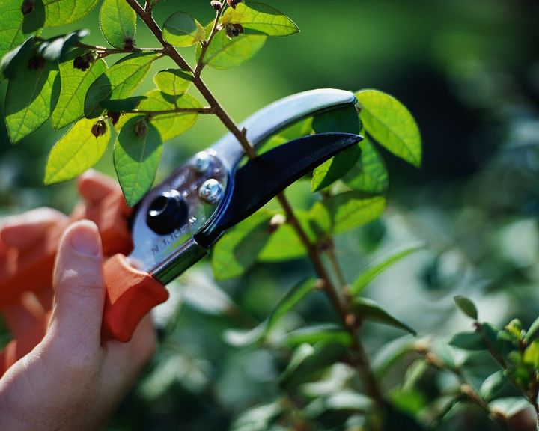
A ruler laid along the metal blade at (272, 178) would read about 2.8 inches.
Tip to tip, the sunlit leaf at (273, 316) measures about 1.7 inches.
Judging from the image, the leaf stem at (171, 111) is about 1.3 inches long.
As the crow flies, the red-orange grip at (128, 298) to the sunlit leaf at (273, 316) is 2.7 inches.
